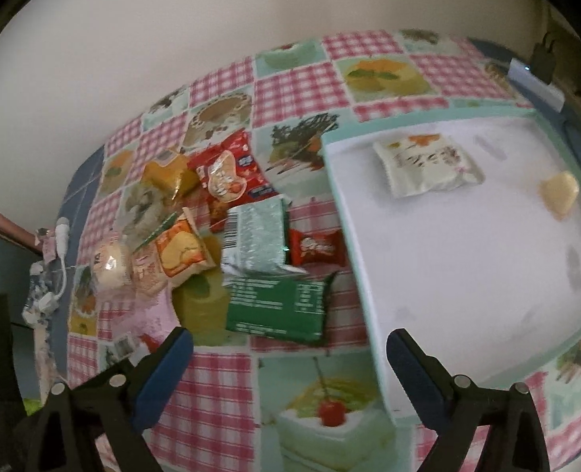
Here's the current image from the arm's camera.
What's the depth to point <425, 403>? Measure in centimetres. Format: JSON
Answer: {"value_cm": 6.1}
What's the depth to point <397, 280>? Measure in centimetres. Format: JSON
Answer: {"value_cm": 16.1}
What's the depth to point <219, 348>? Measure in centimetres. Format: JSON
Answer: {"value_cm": 18.3}
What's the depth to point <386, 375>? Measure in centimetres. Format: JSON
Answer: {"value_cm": 13.6}
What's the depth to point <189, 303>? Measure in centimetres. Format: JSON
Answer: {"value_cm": 20.8}
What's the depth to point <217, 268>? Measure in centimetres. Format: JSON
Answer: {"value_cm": 21.4}
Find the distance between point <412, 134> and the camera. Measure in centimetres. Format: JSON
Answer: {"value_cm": 19.3}
